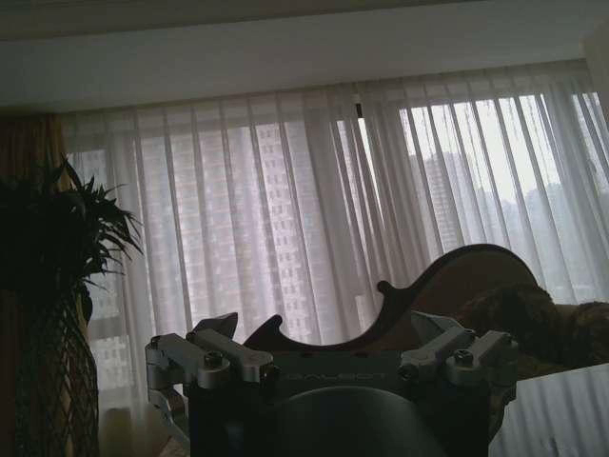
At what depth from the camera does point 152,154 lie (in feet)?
7.964

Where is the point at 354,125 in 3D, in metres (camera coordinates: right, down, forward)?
(0.342, -0.737, 2.605)

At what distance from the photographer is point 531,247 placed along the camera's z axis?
2.558 m

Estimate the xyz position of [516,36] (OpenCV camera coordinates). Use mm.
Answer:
(1225, -1126, 2148)

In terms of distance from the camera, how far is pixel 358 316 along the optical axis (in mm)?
2380

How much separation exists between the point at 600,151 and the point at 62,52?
3.460 meters

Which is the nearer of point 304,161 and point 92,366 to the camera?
point 92,366

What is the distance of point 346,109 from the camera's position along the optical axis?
8.592ft

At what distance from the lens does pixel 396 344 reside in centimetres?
174.8

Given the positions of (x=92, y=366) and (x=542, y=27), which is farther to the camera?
(x=542, y=27)

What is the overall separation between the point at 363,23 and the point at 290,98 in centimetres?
86.6

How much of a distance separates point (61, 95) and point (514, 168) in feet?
9.591

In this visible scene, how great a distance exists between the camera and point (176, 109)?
2485 millimetres

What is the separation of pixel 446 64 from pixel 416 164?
658 mm

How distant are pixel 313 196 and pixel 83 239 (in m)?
1.375

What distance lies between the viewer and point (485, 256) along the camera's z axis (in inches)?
73.81

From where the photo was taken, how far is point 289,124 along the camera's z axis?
8.349ft

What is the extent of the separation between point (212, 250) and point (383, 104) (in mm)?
1570

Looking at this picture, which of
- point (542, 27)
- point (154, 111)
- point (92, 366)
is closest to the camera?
point (92, 366)

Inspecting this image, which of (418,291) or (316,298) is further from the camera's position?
(316,298)

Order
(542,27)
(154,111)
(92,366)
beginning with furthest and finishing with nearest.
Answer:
(154,111)
(542,27)
(92,366)

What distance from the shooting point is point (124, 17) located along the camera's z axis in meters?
1.593

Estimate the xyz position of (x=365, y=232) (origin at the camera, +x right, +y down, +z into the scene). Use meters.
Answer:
(0.400, 0.013, 2.480)
